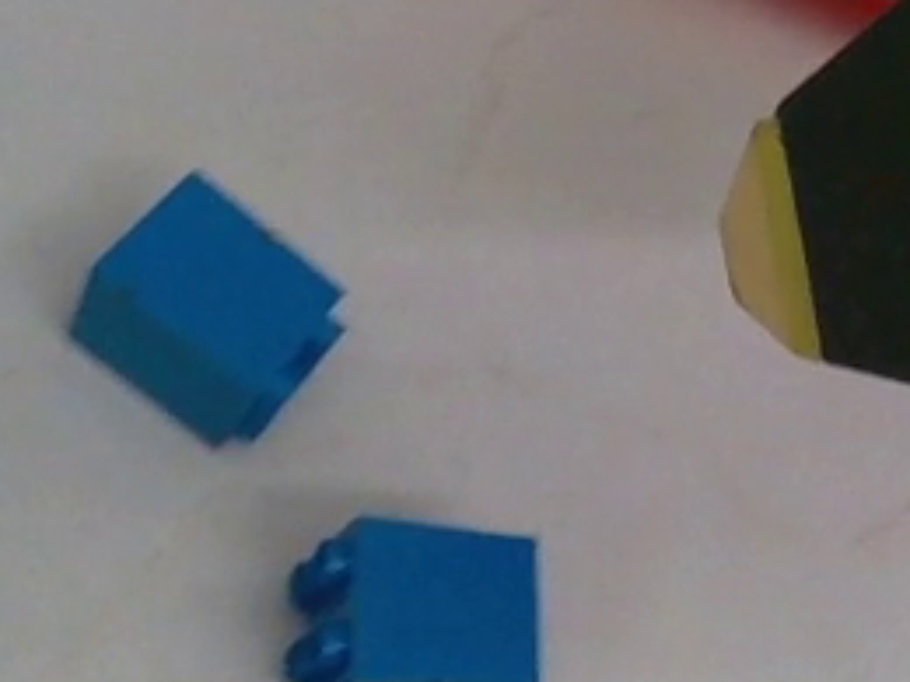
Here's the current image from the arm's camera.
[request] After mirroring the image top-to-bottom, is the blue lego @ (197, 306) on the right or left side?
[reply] Left.
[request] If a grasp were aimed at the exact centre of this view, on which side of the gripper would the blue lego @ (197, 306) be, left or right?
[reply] Left.
